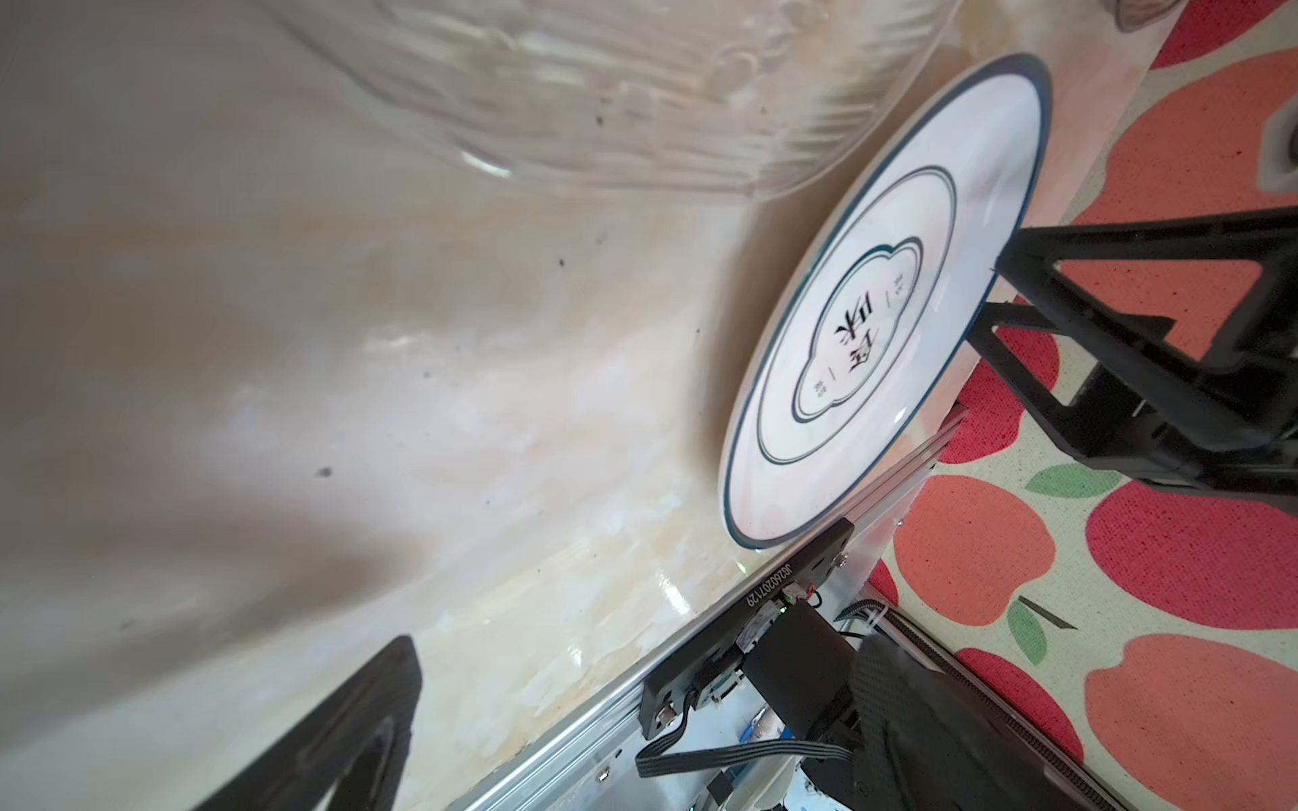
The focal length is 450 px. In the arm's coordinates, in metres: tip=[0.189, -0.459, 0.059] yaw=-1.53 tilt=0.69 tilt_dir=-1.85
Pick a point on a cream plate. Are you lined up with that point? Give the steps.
Cream plate: pixel (894, 277)
Where the gripper would land if lowered straight down: (532, 515)
Error right in the picture ≈ 0.156 m
Error up in the picture ≈ 0.024 m
Picture right, in the arm's axes = (cos(yaw), sin(yaw)) = (cos(-1.53), sin(-1.53)) = (0.041, -0.999)
Picture up, in the arm's axes = (-sin(yaw), cos(yaw)) = (0.999, 0.041)
Move = error right · picture right + error up · picture up = 0.156 · (0.041, -0.999) + 0.024 · (0.999, 0.041) = (0.030, -0.155) m
Target = tip + move = (0.189, -0.459) + (0.030, -0.155) = (0.219, -0.614) m
Distance to move = √(0.030² + (-0.155)²) = 0.158 m
Lined up (within 0.02 m)? 0.158 ≥ 0.02, so no
